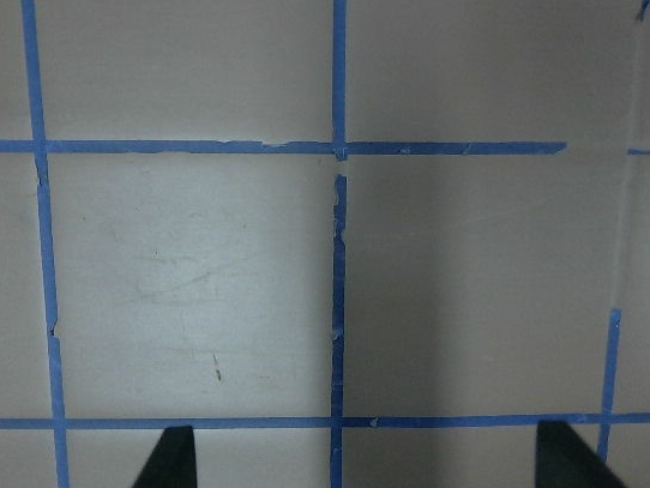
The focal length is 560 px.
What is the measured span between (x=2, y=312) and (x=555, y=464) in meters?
0.46

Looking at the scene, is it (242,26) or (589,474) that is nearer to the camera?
(589,474)

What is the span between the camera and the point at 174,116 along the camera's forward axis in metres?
0.44

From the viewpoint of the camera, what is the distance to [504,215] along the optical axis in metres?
0.47

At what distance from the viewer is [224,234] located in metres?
0.46

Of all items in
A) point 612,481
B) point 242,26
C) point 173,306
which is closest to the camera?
point 612,481

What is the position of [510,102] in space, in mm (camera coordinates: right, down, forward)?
(149, -114, 448)

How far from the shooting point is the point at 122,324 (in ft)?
1.54

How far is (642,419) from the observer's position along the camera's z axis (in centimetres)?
50.5

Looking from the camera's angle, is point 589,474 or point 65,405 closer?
point 589,474

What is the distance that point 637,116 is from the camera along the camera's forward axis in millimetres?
454

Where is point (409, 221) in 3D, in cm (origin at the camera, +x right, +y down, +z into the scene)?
(7.0, -1.9, 46.3)

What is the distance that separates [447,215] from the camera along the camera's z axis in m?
0.46

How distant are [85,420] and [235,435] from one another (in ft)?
0.43

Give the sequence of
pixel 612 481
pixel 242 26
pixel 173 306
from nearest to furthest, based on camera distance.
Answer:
pixel 612 481
pixel 242 26
pixel 173 306

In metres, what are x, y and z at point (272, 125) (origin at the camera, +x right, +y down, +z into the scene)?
(-0.042, -0.095, 0.444)

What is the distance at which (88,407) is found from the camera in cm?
48.2

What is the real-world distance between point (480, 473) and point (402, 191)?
10.52 inches

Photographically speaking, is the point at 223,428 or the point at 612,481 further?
the point at 223,428

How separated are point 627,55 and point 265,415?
0.42m

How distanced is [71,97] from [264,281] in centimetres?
21.2

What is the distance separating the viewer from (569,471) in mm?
126

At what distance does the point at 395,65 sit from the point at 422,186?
0.10 m
